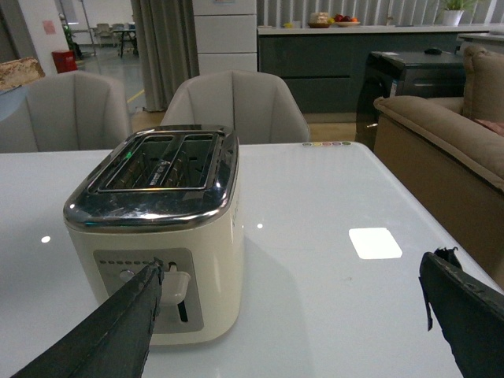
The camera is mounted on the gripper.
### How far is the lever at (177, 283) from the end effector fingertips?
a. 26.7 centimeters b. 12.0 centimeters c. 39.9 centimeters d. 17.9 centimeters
d

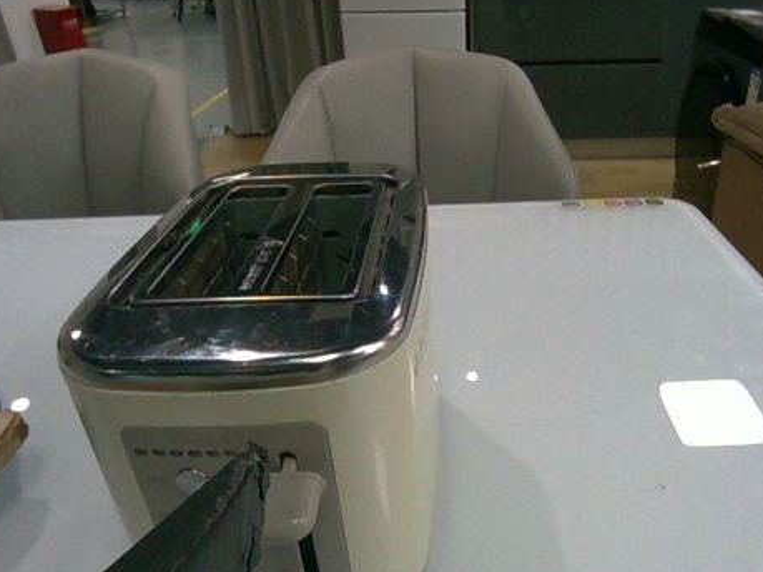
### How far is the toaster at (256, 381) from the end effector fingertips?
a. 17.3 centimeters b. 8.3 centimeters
a

